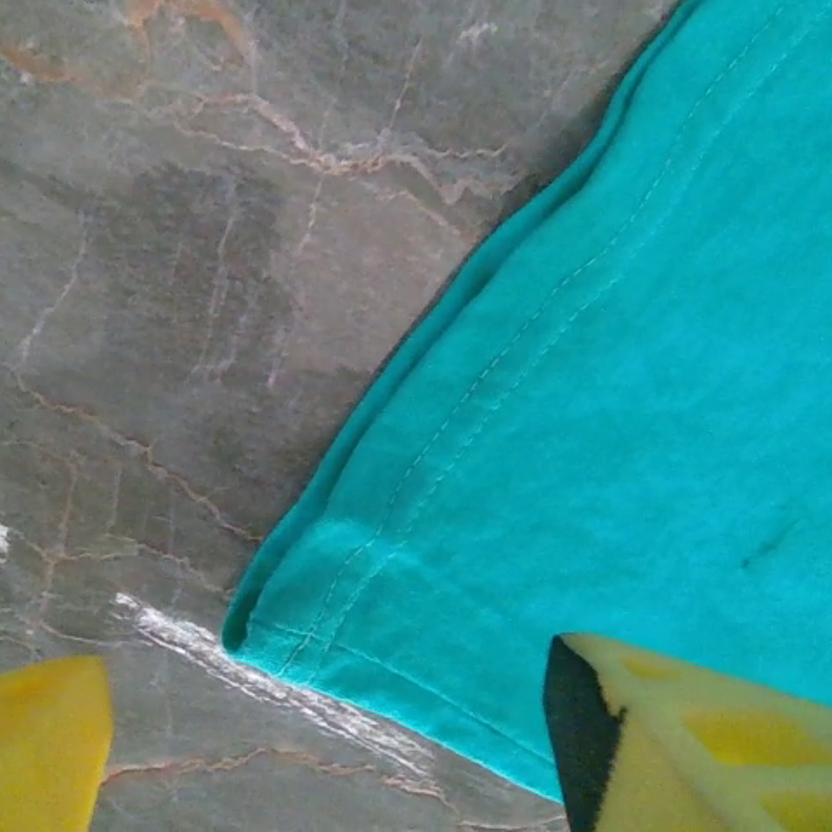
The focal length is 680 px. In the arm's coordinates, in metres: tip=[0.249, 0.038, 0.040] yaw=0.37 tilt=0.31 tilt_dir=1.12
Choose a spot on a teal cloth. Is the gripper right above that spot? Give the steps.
Teal cloth: at (619, 442)
Spot straight below the gripper: (287, 576)
Error right in the image ~ 0.065 m
Error up in the image ~ 0.020 m
Image right, in the arm's axes = (cos(yaw), sin(yaw)) = (cos(0.37), sin(0.37)) = (0.932, 0.362)
Image up, in the arm's axes = (-sin(yaw), cos(yaw)) = (-0.362, 0.932)
Move = error right * image right + error up * image up = 0.065 * (0.932, 0.362) + 0.020 * (-0.362, 0.932) = (0.053, 0.042) m
Goal = tip + move = (0.249, 0.038) + (0.053, 0.042) = (0.302, 0.080) m
Distance to move = sqrt(0.053**2 + 0.042**2) = 0.068 m
Lined up (within 0.02 m)? 0.068 >= 0.02, so no
